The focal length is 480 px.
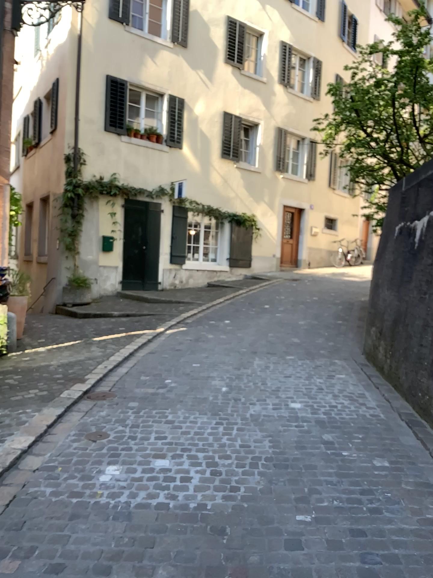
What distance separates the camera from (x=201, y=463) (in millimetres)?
3051

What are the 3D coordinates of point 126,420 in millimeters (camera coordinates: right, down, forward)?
(-711, 1034, 3777)

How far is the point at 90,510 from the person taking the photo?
2504 millimetres

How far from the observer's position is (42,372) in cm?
490

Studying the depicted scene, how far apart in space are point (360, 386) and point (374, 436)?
4.11ft

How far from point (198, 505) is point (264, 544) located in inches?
17.4

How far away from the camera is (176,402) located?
425cm

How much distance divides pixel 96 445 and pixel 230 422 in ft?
3.39

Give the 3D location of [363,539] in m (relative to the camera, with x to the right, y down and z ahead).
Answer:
(0.69, 1.20, 2.30)

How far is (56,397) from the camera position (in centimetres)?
422

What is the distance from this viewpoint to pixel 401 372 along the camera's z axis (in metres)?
4.60

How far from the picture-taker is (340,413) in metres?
4.00

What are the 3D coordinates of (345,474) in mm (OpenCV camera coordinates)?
(774, 1132, 2936)

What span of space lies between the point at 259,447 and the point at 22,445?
1.57 metres

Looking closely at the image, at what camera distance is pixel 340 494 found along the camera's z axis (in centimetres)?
269

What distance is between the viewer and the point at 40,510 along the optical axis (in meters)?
2.50
